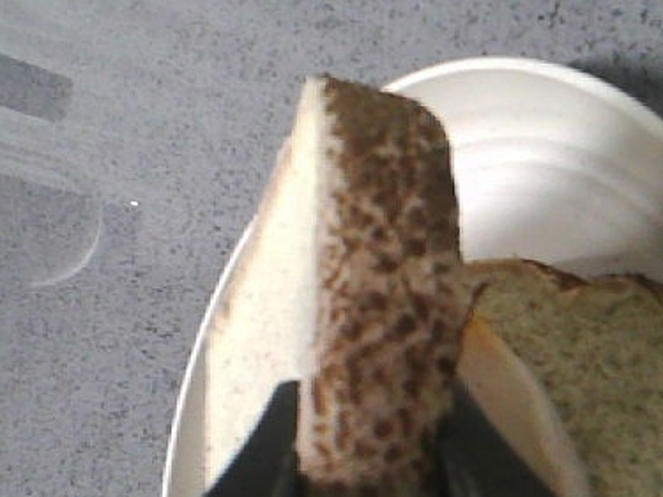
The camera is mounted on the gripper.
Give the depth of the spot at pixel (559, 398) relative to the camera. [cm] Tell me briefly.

16.9 centimetres, roughly.

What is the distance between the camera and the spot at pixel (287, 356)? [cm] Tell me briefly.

The camera is 13.0 centimetres from the spot at pixel (287, 356).

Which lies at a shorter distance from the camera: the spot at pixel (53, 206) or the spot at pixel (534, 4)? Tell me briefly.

The spot at pixel (534, 4) is closer.

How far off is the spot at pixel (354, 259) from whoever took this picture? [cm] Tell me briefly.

The camera is 8.9 centimetres from the spot at pixel (354, 259).

